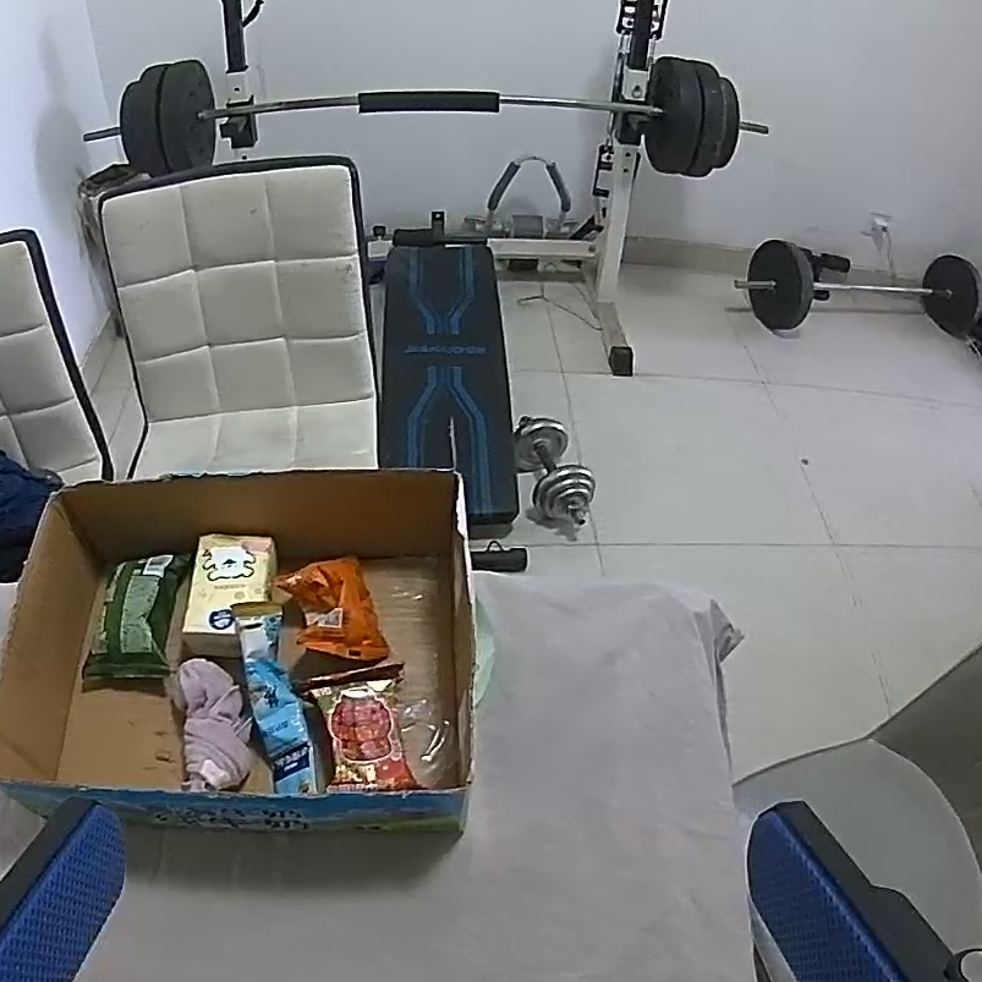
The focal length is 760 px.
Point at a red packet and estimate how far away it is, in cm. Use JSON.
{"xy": [369, 739], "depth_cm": 53.6}
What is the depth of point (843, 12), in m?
1.475
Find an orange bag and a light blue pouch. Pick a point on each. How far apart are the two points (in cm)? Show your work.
Orange bag: pixel (336, 607), depth ≈ 58.9 cm
Light blue pouch: pixel (278, 708), depth ≈ 54.9 cm
Difference in the image plane ≈ 8.5 cm
Depth difference = 58.9 - 54.9 = 4.0 cm
Distance = √(difference in the image plane² + depth difference²) = √(8.5² + 4.0²) = 9.4 cm
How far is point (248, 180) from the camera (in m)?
0.962
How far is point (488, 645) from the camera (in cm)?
61.5
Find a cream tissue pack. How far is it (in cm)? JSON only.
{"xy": [226, 594], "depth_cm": 58.8}
